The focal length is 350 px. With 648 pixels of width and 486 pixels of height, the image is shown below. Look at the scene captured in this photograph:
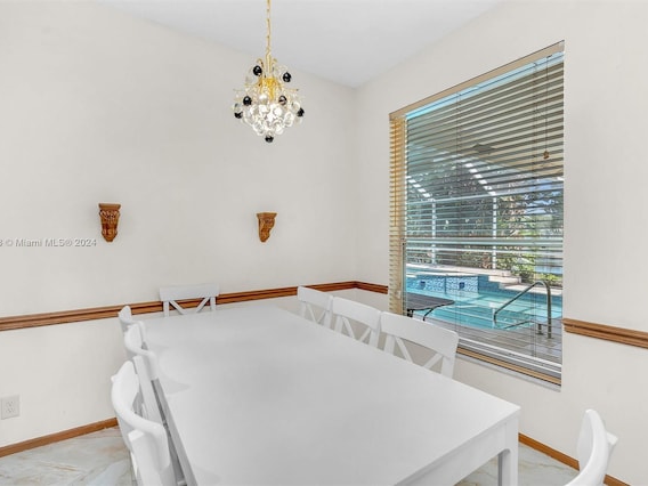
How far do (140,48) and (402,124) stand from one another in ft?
6.64

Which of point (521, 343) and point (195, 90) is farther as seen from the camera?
point (195, 90)

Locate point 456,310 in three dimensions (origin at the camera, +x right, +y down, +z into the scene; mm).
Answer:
(947, 485, 2542)

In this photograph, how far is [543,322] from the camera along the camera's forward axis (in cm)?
206

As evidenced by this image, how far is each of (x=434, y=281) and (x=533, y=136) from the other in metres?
1.17

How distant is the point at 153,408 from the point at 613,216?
217cm

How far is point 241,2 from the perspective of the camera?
7.27ft

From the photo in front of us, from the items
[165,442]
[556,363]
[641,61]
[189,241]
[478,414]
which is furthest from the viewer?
[189,241]

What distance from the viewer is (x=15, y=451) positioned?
6.48 ft

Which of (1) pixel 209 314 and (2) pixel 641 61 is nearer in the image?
(2) pixel 641 61

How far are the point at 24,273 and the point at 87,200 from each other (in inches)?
21.4

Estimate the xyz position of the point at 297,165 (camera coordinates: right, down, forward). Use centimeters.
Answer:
(-24, -68, 310)

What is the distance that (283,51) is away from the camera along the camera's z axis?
110 inches

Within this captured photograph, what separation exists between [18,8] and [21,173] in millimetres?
945

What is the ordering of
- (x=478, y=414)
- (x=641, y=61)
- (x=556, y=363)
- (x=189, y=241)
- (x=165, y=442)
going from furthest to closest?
(x=189, y=241)
(x=556, y=363)
(x=641, y=61)
(x=478, y=414)
(x=165, y=442)

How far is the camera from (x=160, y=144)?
96.2 inches

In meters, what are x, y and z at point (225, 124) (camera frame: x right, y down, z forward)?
(-0.77, -0.92, 2.71)

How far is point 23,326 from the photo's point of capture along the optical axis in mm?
2003

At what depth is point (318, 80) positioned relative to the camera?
3209mm

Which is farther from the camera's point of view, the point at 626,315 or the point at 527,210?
the point at 527,210

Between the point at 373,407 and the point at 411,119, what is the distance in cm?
243

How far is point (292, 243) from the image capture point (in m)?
3.10

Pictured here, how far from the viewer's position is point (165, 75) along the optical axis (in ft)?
8.11
